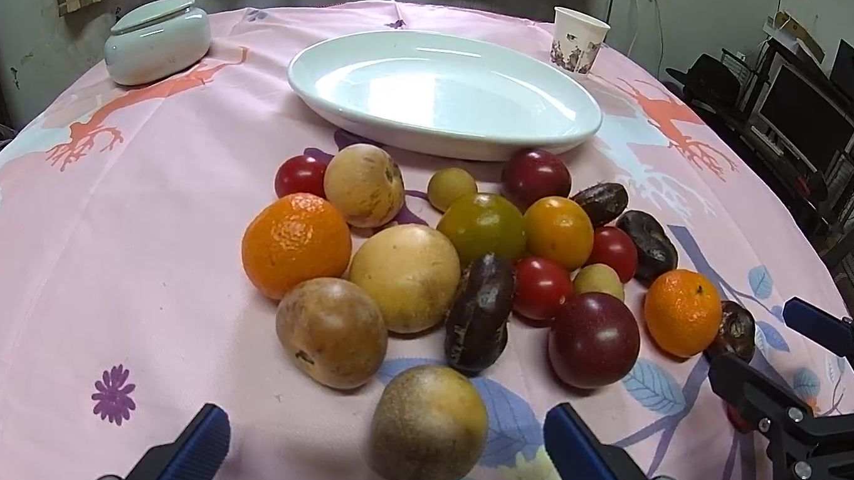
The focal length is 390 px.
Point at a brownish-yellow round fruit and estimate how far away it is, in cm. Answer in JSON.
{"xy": [331, 329], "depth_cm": 12.0}
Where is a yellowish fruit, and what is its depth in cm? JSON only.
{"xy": [362, 182], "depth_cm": 17.1}
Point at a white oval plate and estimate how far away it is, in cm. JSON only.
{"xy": [436, 94], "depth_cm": 29.4}
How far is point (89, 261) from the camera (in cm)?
17.1
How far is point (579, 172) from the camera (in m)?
0.244
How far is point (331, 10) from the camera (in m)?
0.477
